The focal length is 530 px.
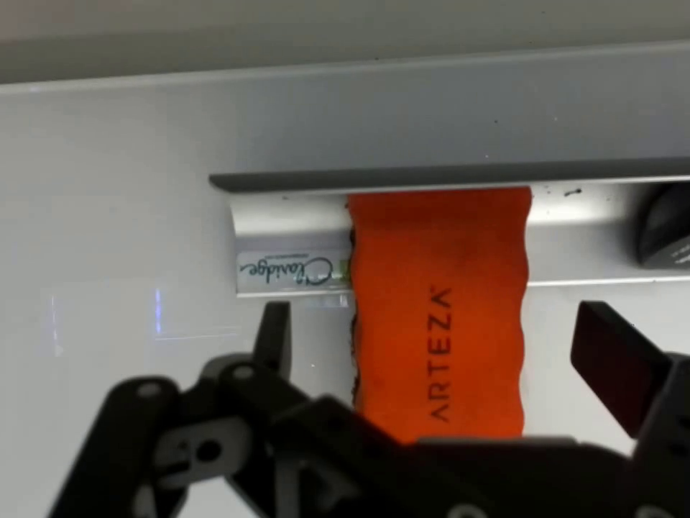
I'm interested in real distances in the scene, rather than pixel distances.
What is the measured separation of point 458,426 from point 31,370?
18.2 centimetres

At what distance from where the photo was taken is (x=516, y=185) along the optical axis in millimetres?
155

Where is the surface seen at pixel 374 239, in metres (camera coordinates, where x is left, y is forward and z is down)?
(-0.009, 0.161, -0.006)

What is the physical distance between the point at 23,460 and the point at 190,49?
194 mm

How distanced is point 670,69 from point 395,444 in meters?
0.21

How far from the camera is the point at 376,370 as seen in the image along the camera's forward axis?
0.17m

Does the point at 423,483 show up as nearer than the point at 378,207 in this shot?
Yes

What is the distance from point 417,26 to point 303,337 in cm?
14.0

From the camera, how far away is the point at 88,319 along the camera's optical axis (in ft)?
0.74

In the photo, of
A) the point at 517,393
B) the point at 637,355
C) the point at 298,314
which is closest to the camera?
the point at 637,355

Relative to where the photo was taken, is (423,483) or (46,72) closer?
(423,483)

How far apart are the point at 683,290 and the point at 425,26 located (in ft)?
0.52

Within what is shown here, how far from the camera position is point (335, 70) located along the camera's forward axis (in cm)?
21.9

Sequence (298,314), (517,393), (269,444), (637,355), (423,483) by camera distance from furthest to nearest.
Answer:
(298,314) > (517,393) > (637,355) > (269,444) > (423,483)

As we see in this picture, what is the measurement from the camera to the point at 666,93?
0.709 ft

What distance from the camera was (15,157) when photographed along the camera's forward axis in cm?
22.1

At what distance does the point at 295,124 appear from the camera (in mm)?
219

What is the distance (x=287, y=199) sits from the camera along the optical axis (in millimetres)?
189

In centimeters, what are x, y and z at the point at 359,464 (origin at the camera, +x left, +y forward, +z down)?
(-0.2, 8.2, 3.2)

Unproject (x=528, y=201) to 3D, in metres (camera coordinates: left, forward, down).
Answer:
(-0.056, 0.162, -0.018)

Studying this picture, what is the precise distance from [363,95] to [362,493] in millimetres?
174

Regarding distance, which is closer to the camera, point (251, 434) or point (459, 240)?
point (251, 434)

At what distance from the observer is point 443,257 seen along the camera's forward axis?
162mm
